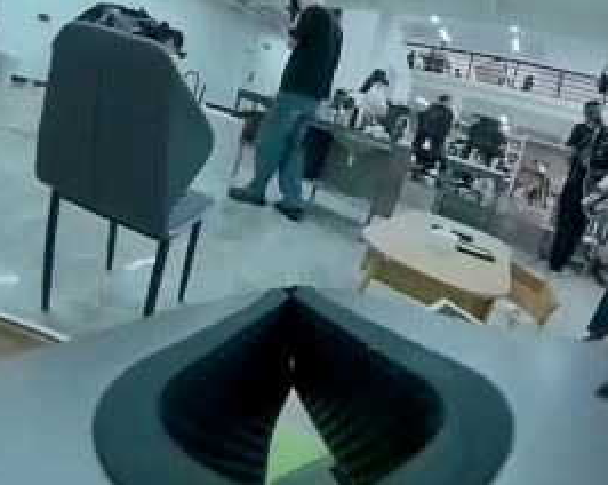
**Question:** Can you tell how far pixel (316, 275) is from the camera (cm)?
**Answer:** about 182.3 centimetres

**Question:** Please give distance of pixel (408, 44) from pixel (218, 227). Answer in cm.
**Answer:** about 380.4 centimetres

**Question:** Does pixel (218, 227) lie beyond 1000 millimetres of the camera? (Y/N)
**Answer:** Y

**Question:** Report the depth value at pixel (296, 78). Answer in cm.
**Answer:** about 217.1 centimetres

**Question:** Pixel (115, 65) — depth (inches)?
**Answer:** about 21.5 inches

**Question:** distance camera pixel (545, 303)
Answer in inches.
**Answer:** about 51.6 inches

